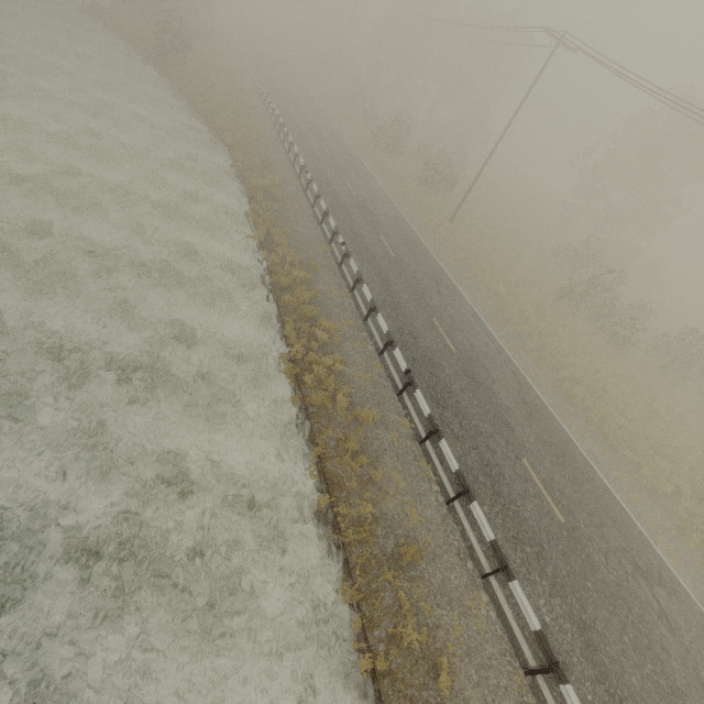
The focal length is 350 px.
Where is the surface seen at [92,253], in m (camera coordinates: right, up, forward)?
(-10.03, 3.81, 13.63)

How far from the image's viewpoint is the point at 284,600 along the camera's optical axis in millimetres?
8227

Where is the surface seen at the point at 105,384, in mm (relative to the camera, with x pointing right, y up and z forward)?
(-7186, -944, 10242)

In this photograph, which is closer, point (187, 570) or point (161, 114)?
point (187, 570)

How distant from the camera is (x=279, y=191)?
20.3m

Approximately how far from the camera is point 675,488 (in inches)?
605

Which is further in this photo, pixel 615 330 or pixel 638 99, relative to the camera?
pixel 638 99

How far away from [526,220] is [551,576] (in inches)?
1371

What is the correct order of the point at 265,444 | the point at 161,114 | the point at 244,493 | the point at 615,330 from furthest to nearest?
the point at 161,114 → the point at 615,330 → the point at 265,444 → the point at 244,493

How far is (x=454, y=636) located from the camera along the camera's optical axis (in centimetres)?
833

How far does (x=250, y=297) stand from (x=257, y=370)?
3914mm

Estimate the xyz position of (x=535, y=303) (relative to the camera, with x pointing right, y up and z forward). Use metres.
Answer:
(12.04, 3.22, 23.14)

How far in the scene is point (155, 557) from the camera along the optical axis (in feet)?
26.1

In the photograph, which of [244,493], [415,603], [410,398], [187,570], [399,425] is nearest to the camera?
[187,570]

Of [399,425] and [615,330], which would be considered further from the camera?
[615,330]

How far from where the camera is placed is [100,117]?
21500mm

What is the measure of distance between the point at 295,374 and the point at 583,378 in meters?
15.0

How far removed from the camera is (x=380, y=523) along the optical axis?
379 inches

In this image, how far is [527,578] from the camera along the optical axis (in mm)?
9750
